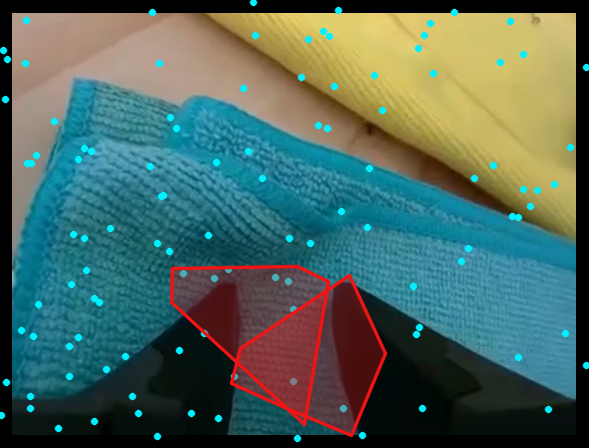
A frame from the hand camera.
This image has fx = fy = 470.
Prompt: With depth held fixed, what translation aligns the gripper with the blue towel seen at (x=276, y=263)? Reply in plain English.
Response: Jog 1 mm to the left and 8 mm up.

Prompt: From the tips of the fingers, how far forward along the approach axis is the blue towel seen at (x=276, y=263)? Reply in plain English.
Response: 5 mm more.

